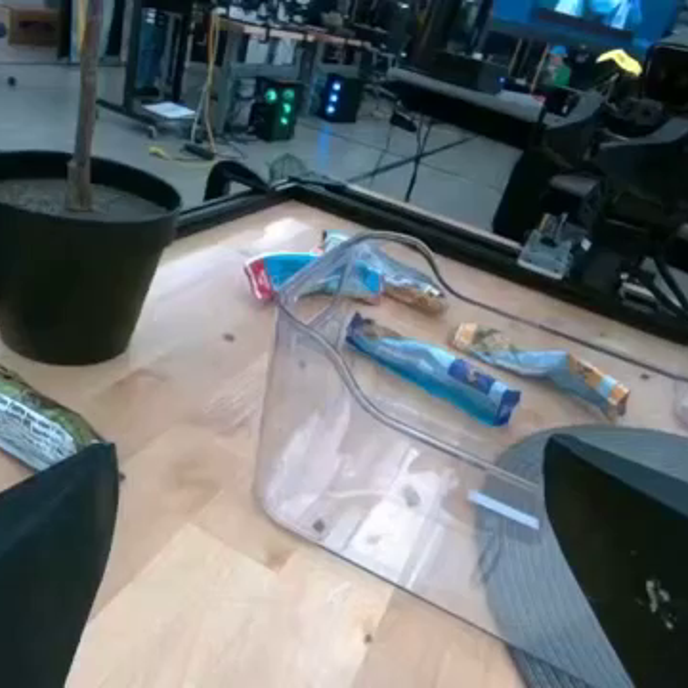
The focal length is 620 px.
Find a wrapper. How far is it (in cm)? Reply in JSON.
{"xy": [413, 360], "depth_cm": 44.1}
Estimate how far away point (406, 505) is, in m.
0.338
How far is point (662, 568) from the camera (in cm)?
7.8
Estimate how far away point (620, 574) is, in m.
0.086
